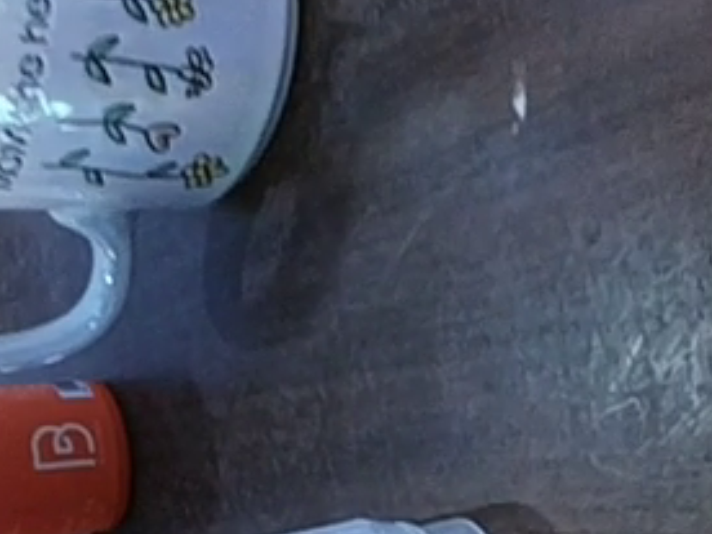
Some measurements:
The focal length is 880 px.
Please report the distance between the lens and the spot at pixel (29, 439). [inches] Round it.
Approximately 10 in.
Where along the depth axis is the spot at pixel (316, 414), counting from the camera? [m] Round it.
Approximately 0.19 m.
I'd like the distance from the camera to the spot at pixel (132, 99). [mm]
Approximately 171 mm.
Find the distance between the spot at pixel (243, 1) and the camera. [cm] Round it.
Approximately 18 cm.
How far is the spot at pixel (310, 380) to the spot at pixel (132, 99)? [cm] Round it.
Approximately 7 cm.
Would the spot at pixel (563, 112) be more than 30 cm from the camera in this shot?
Nope.
